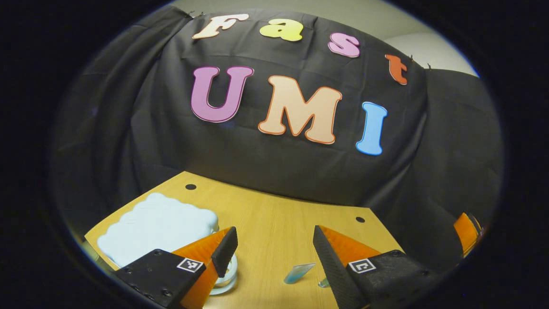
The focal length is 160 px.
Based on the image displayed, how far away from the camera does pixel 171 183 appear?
0.592 meters

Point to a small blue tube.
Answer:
(299,273)

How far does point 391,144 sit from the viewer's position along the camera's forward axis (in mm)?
621

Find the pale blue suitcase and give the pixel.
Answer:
[156, 224]

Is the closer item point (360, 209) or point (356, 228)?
point (356, 228)

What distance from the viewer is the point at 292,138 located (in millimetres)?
661

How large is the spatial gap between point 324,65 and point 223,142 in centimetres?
62.9

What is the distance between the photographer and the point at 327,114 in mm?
624

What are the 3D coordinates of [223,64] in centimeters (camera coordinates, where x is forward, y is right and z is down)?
(58.8, -24.6, -50.1)

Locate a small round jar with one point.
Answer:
(227, 277)

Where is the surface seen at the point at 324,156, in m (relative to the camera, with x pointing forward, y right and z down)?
(0.665, 0.227, 0.008)

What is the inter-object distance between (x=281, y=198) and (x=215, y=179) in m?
0.346

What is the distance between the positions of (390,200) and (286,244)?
1.927ft

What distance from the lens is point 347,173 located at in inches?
26.16

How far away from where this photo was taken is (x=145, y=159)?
70.4 centimetres

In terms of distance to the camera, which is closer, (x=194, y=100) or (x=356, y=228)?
(x=356, y=228)

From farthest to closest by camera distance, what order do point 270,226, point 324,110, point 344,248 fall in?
point 324,110 → point 270,226 → point 344,248

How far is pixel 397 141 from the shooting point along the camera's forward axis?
616 mm

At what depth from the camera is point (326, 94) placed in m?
0.606

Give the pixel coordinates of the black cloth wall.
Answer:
[258, 165]

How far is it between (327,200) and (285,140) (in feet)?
1.277
